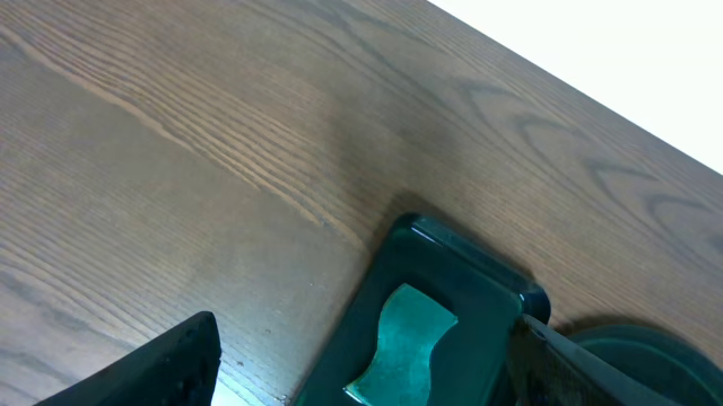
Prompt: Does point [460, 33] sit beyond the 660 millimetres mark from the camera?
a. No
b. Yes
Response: a.

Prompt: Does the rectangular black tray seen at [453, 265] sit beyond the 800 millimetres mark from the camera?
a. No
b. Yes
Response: a.

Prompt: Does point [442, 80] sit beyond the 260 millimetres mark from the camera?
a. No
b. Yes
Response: b.

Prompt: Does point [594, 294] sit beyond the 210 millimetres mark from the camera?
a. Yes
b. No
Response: a.

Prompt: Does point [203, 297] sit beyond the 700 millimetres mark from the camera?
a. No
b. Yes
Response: a.

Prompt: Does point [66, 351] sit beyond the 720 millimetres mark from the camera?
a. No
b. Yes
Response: a.

